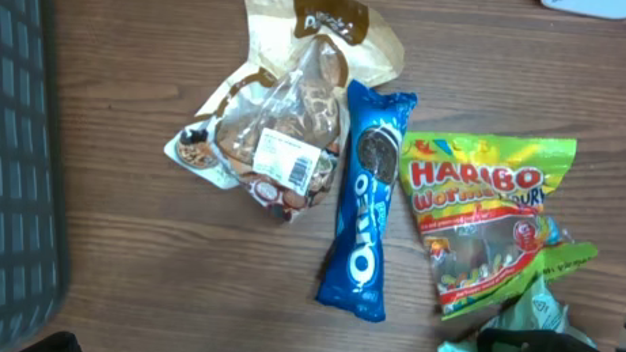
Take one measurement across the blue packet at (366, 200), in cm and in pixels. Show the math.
Physical size ≈ 18.0 cm
Edges: (350, 310), (382, 96)
Apparent size = sqrt((382 - 350)^2 + (310 - 96)^2) = 216 px
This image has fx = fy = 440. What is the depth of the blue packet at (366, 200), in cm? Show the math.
Distance = focal length * physical size / apparent size = 440 * 18.0 / 216 = 36.7 cm
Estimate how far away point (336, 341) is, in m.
0.392
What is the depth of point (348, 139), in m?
0.386
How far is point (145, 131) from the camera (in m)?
0.403
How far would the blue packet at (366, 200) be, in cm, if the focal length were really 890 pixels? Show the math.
Distance = focal length * physical size / apparent size = 890 * 18.0 / 216 = 74.2 cm
